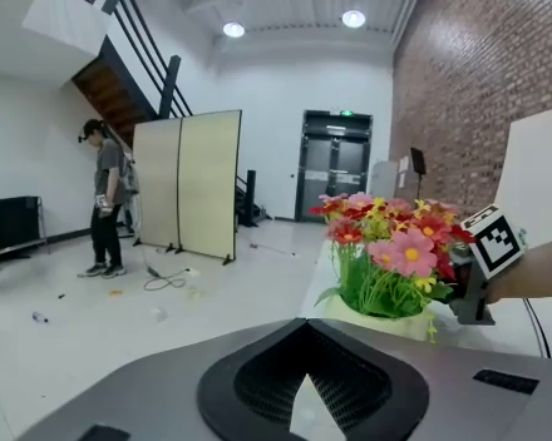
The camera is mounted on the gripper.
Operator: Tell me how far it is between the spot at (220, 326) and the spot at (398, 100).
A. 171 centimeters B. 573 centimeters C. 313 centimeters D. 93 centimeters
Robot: B
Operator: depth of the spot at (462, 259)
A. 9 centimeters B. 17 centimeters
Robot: B
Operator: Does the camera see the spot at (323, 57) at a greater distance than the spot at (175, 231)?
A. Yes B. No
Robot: A
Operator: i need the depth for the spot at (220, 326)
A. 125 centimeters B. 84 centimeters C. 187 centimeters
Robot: A
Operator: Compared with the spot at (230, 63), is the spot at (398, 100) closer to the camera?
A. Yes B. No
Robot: A
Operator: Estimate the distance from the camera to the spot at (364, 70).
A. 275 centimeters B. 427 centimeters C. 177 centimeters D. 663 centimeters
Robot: B
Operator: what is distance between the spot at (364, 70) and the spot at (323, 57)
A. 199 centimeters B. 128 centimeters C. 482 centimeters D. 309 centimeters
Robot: B
